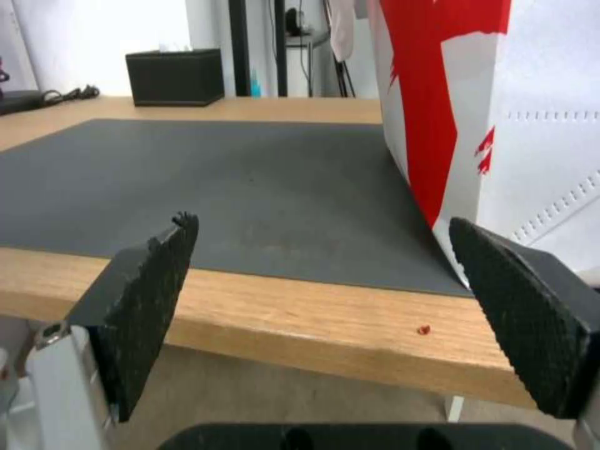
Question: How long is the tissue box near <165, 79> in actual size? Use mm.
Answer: 234 millimeters

